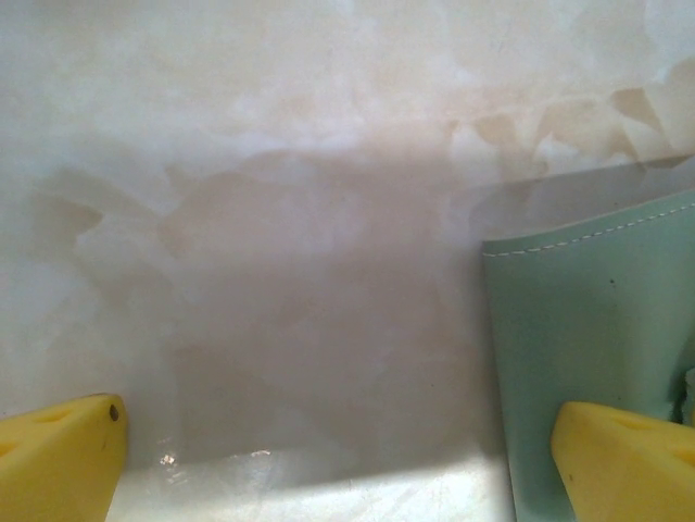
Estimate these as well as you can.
how far away is the surface at x=354, y=436 from the camera in this shot
Reply in plain English.
The distance from the camera to the surface at x=354, y=436 comes out to 103 millimetres.

Looking at this photo, what's the depth of the surface at x=318, y=417? Reply in plain English.
The depth of the surface at x=318, y=417 is 101 millimetres.

Give me the depth of the surface at x=509, y=166. Reply in plain English.
The surface at x=509, y=166 sits 102 millimetres from the camera.

How far does the surface at x=327, y=415 lie from the point of view of this shot? Reply in plain English.
The picture puts the surface at x=327, y=415 at a depth of 101 millimetres.

If I'm looking through this camera, how far away is the surface at x=694, y=381? Reply in plain English.
Along the camera's viewing axis, the surface at x=694, y=381 is 96 millimetres out.

What is the depth value of the surface at x=376, y=484? Reply in plain English.
The depth of the surface at x=376, y=484 is 105 millimetres.

What's the camera's distance to the surface at x=558, y=412? Reply in plain English.
From the viewpoint of this photo, the surface at x=558, y=412 is 97 millimetres away.

Based on this photo, what's the distance between the surface at x=558, y=412 and the surface at x=376, y=484? Reply in plain English.
Taking depth into account, the surface at x=558, y=412 and the surface at x=376, y=484 are 47 millimetres apart.

